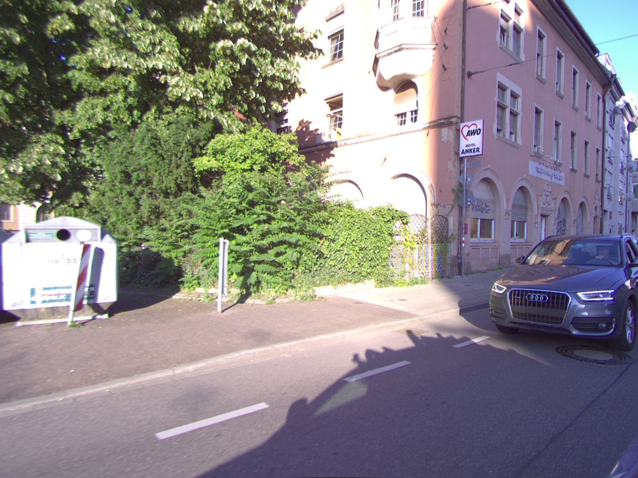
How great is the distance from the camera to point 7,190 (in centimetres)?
946

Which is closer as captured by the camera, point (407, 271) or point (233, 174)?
point (233, 174)

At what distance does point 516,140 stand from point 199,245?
13.9 metres

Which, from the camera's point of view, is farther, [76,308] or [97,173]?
[97,173]

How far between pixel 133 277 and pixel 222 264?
11.9ft

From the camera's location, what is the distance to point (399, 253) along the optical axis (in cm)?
1139

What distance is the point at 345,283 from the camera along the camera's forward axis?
9.66 meters

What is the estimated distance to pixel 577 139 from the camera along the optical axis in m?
22.7

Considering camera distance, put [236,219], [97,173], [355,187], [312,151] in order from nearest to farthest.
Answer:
[236,219] → [97,173] → [355,187] → [312,151]

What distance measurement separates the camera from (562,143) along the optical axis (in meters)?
20.8

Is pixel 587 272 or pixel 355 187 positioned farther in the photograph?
pixel 355 187

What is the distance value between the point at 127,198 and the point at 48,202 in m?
2.23

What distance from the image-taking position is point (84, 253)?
6.42 m

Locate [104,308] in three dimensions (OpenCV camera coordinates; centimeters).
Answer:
(-360, 113, 684)

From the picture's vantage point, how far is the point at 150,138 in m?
9.62

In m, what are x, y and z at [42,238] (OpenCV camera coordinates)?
(-4.30, 0.00, 6.36)

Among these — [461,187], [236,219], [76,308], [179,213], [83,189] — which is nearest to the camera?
[76,308]

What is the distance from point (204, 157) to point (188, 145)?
0.80 meters

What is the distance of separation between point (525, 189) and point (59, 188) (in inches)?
709

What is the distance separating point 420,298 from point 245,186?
468cm

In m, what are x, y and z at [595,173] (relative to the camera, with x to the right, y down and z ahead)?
(18.30, -4.17, 25.38)

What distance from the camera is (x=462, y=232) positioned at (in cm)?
1347

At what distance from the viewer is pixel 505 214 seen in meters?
16.0
